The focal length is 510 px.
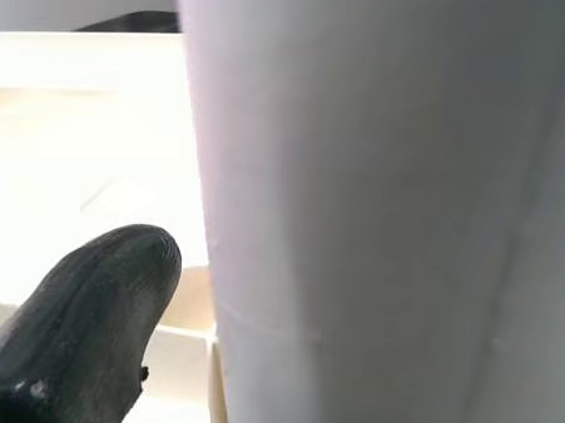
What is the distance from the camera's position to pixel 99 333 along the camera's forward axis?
0.07 m

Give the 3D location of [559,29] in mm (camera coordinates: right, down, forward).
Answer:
(23, -15, 42)

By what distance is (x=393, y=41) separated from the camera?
0.151 ft

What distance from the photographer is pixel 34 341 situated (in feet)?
0.20

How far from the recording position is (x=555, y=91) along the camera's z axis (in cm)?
4.4

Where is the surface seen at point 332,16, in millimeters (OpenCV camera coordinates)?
(5, -20, 51)

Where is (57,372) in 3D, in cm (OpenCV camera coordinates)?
(-2.6, 1.8, 5.9)

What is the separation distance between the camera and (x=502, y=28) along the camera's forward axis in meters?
0.04

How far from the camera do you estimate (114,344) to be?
0.225ft

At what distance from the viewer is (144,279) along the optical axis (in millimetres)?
79

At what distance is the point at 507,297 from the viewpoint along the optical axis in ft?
0.18

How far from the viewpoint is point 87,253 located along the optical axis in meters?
0.08
